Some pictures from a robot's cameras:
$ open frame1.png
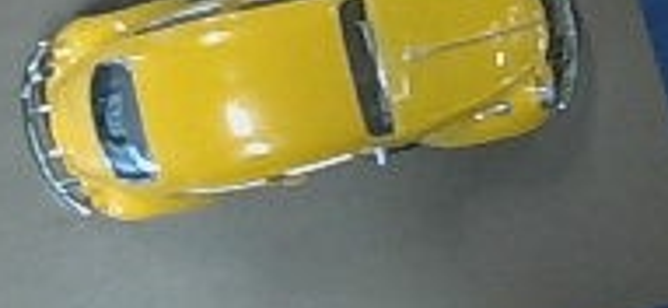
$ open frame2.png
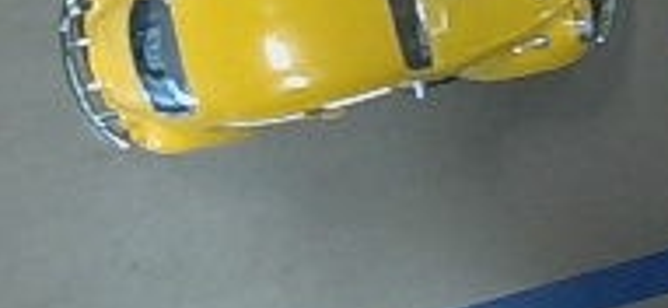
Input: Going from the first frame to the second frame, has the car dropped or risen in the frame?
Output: risen
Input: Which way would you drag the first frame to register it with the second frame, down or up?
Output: up
